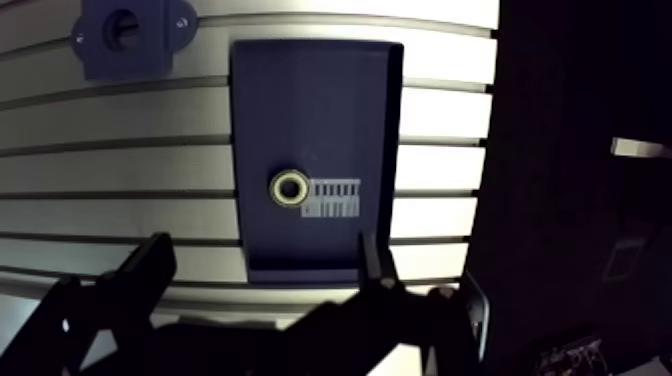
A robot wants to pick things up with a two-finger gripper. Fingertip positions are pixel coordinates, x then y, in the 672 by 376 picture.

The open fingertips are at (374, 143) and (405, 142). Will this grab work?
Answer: Yes

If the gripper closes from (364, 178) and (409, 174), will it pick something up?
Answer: Yes

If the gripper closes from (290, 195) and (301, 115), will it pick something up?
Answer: No

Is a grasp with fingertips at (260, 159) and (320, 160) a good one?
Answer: No

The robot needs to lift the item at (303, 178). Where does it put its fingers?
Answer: [[258, 183], [323, 186]]

